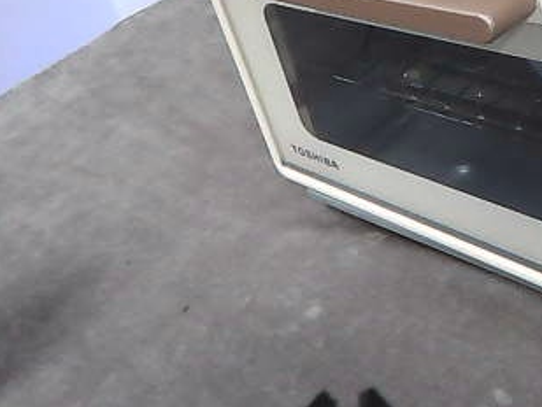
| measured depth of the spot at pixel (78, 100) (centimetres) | 74.9 |
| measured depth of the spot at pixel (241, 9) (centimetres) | 42.4 |
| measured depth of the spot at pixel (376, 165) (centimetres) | 43.6 |
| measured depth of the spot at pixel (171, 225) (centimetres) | 55.9 |
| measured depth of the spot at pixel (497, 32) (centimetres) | 27.0 |
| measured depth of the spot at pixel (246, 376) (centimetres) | 43.0 |
